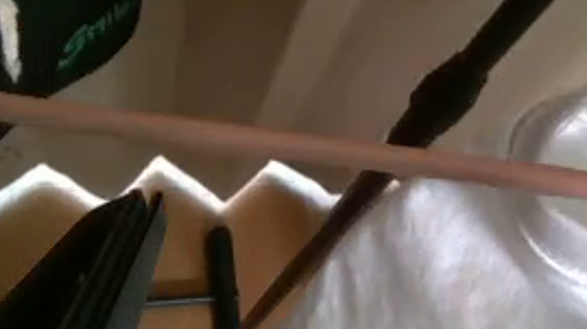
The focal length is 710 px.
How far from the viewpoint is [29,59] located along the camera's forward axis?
0.471 m

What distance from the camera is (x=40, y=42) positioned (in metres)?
0.469

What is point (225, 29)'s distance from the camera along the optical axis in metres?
0.835

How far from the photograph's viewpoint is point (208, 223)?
1.250m

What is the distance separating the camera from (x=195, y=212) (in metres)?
1.251
